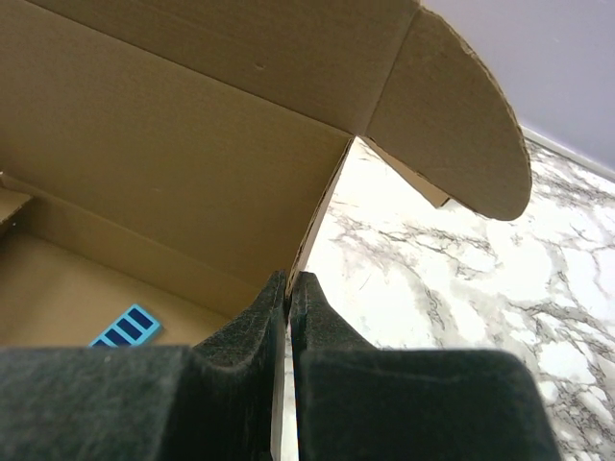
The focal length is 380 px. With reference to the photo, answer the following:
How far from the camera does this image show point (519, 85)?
0.483 metres

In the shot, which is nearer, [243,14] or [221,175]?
[243,14]

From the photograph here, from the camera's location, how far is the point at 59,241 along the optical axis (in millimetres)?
289

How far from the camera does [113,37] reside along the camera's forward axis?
13.2 centimetres

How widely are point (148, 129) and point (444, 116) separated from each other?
0.121 metres

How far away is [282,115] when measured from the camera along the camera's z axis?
5.34 inches

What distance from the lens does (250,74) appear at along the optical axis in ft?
0.415

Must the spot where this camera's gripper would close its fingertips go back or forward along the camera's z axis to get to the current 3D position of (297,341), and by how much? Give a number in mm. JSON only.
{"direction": "back", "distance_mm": 68}

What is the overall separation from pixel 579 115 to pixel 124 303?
0.562 m

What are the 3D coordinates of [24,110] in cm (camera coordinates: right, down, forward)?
(-13.8, -5.9, 18.1)

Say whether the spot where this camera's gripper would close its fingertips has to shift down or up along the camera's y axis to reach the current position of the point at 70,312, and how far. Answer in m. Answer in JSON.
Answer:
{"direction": "down", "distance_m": 0.041}

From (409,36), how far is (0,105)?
0.195 metres

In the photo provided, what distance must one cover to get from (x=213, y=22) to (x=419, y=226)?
0.332 m

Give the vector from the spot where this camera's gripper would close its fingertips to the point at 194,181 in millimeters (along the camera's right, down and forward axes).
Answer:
(-48, -43, 31)

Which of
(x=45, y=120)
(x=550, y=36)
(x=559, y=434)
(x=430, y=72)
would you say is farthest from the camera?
(x=550, y=36)

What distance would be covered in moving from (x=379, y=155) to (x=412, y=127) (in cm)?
33.1

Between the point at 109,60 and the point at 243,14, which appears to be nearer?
the point at 243,14

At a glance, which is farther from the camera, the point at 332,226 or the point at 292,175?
the point at 332,226

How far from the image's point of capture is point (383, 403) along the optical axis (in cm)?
3.1

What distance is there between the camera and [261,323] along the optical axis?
0.092 metres

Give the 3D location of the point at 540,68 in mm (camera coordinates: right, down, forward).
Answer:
(282, -200, 456)

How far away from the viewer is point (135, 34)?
0.420ft

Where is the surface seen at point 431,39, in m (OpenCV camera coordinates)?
(0.033, -0.052, 0.101)

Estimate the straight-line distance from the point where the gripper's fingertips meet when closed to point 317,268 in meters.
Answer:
0.218

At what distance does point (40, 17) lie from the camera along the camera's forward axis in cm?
14.1

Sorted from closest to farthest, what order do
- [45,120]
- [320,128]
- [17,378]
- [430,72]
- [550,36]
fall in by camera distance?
[17,378] < [430,72] < [320,128] < [45,120] < [550,36]

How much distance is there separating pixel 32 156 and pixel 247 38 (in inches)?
6.54
